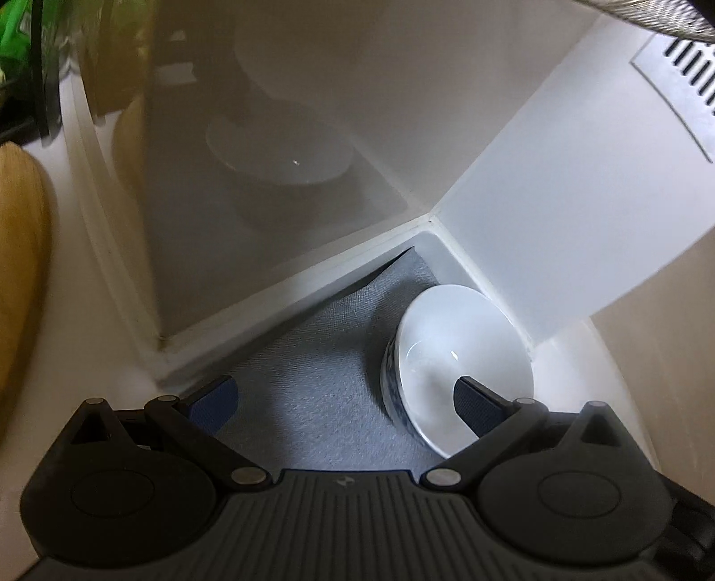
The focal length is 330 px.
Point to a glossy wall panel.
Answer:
[267,148]

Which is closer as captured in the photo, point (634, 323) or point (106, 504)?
point (106, 504)

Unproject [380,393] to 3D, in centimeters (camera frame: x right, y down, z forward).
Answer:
(2.1, 6.9, 23.6)

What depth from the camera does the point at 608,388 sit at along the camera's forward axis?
0.339 metres

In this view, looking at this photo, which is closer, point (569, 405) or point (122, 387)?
point (122, 387)

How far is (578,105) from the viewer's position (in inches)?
6.15

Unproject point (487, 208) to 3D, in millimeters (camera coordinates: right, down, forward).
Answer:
(110, -73, 248)

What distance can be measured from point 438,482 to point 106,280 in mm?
237

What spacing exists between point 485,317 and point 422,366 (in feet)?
0.212

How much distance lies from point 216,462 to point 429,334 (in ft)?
0.669

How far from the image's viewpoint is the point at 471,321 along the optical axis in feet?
0.822

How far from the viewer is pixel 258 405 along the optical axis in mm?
198

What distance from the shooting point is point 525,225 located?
0.767 feet

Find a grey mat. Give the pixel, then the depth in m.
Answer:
(322, 384), 0.221 m

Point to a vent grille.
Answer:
(683, 67)

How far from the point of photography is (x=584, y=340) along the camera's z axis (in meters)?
0.347

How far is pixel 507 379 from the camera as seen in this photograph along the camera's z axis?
248mm

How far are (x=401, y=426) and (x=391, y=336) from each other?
0.070 metres

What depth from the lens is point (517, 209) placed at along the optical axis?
23.0 centimetres

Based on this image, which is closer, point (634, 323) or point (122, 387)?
point (122, 387)

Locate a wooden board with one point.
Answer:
(22, 241)
